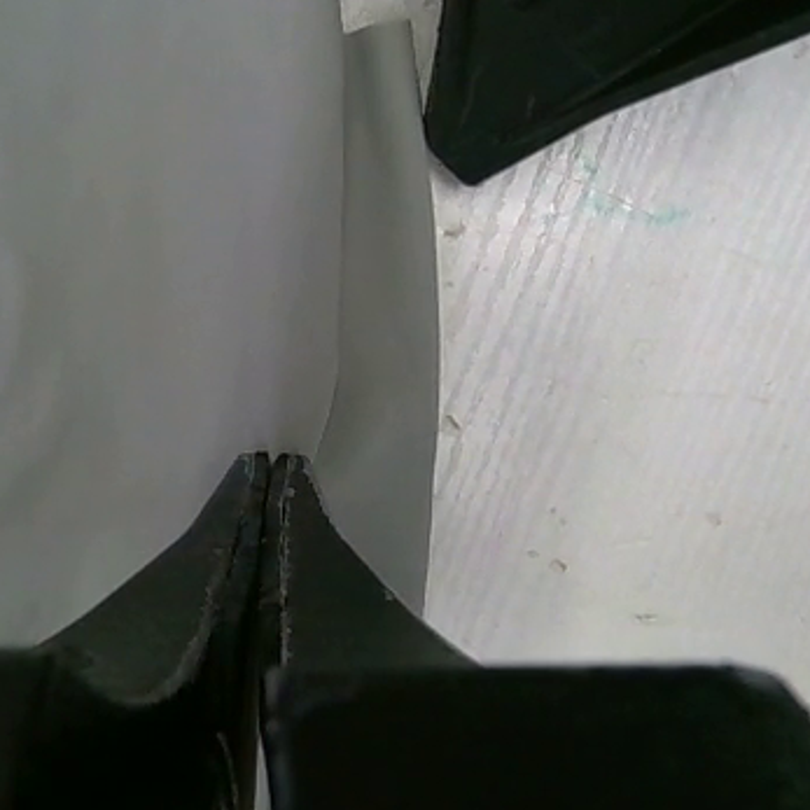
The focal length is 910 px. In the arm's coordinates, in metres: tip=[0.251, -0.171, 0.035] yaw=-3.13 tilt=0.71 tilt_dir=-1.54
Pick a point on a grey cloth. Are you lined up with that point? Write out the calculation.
Grey cloth: at (19, 234)
Spot straight below the gripper: (282, 440)
Error right in the picture: about -0.048 m
Error up in the picture: about 0.037 m
Picture right, in the arm's axes = (cos(yaw), sin(yaw)) = (cos(-3.13), sin(-3.13)) = (-1.000, -0.012)
Picture up, in the arm's axes = (-sin(yaw), cos(yaw)) = (0.012, -1.000)
Move = error right * picture right + error up * picture up = -0.048 * (-1.000, -0.012) + 0.037 * (0.012, -1.000) = (0.048, -0.036) m
Goal = tip + move = (0.251, -0.171) + (0.048, -0.036) = (0.299, -0.207) m
Length of the move = sqrt(0.048^2 + (-0.036)^2) = 0.060 m
Lined up (within 0.02 m)? 0.060 >= 0.02, so no
